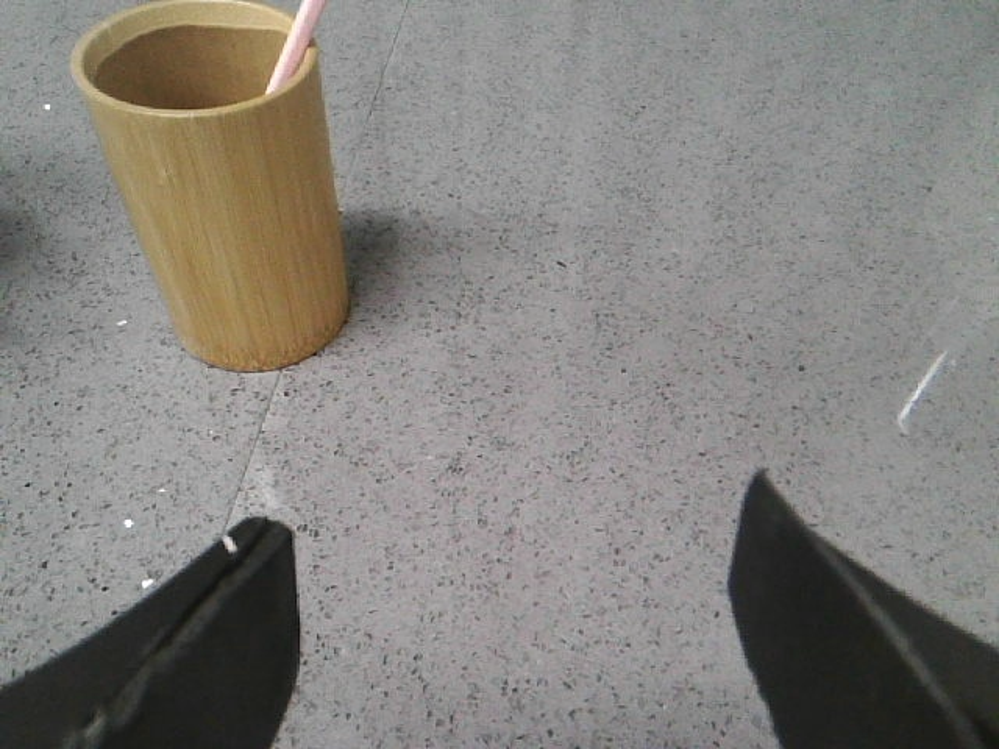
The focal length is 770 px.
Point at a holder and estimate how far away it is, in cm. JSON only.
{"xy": [220, 188], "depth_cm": 27.1}
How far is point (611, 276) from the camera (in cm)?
39.7
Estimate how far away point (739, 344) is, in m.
0.370
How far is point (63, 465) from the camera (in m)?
0.312
